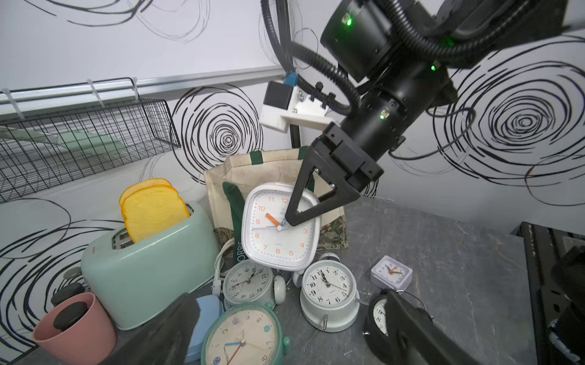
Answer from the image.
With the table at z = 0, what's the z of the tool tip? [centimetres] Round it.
30 centimetres.

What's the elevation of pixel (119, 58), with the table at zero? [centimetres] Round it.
47 centimetres.

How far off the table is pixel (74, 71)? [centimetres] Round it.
45 centimetres.

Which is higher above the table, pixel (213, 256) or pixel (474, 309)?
Pixel (213, 256).

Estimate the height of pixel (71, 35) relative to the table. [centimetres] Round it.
51 centimetres.

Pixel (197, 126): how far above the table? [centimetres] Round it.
30 centimetres.

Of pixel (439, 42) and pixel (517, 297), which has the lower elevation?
Pixel (517, 297).

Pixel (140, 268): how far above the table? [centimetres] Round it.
13 centimetres.

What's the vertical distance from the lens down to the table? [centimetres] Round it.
39 centimetres.

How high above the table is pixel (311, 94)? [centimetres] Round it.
37 centimetres.

